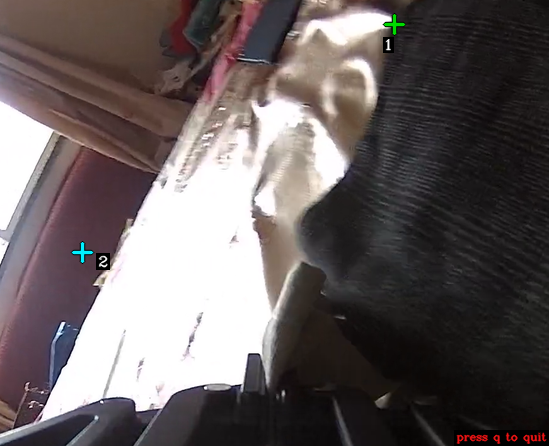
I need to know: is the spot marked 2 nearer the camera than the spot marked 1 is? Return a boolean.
False
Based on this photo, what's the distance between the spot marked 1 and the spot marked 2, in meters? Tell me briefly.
Best guess: 2.07 m.
